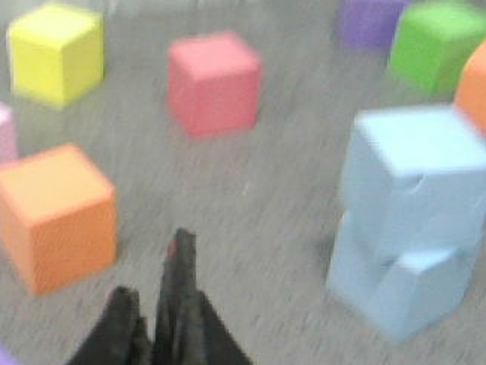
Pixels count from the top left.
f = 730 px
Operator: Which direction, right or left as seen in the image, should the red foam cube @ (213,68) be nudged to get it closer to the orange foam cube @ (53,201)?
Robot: Left.
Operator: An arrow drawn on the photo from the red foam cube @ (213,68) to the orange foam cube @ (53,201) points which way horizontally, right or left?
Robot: Left.
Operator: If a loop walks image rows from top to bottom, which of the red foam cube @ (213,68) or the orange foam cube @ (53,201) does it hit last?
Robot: The orange foam cube.
